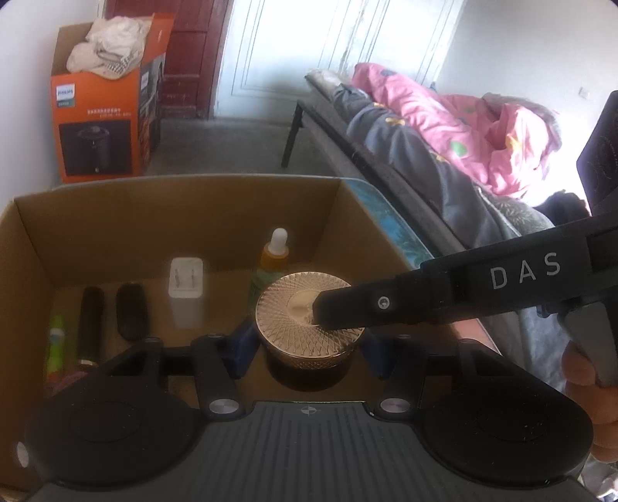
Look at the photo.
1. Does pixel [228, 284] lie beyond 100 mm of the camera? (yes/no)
yes
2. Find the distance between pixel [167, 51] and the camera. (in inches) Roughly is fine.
50 in
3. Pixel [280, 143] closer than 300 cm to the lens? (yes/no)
yes
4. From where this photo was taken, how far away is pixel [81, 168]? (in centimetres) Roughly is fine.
92 cm
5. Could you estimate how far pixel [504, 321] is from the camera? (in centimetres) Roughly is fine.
36 cm
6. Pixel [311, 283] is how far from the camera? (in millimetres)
142 mm
